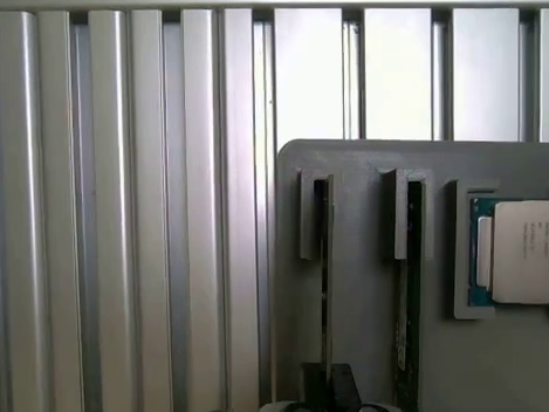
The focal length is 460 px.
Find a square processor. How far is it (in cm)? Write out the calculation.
Pixel: (530, 245)
Opposite edges: (533, 200), (533, 304)
Size in pixels = 304 - 200 = 104 px
True size ≈ 4.3 cm
Distance = focal length · true size / size in pixels = 460 · 4.3 / 104 = 19.0 cm
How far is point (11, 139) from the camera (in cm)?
20.1
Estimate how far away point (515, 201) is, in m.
0.19
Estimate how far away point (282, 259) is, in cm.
20.2
